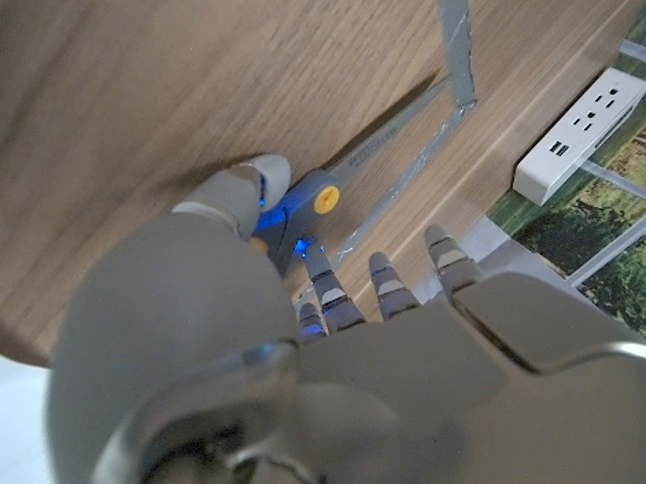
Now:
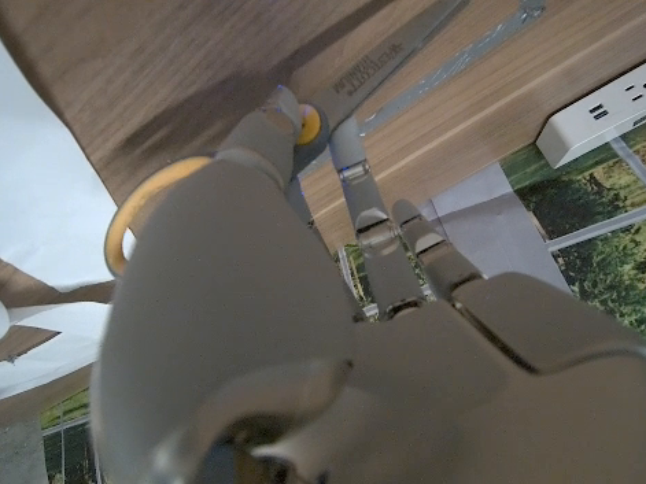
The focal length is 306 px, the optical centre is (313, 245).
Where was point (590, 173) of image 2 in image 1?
[577, 199]
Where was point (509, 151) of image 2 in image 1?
[492, 202]
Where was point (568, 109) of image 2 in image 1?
[530, 154]
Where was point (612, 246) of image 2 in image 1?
[634, 263]
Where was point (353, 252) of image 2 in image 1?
hidden
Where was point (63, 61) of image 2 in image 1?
[41, 316]
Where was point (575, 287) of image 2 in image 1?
[618, 317]
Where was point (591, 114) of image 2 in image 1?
[553, 152]
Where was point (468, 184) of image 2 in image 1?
[464, 244]
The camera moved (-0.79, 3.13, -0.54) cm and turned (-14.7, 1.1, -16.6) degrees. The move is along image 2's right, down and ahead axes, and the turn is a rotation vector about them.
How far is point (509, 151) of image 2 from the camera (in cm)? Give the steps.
In image 1: (492, 202)
Lens distortion: small, but non-square pixels can throw off triangulation
Depth ~ 43.0 cm
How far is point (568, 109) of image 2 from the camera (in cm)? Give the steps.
In image 1: (530, 154)
Lens distortion: small, but non-square pixels can throw off triangulation
Depth ~ 35.8 cm
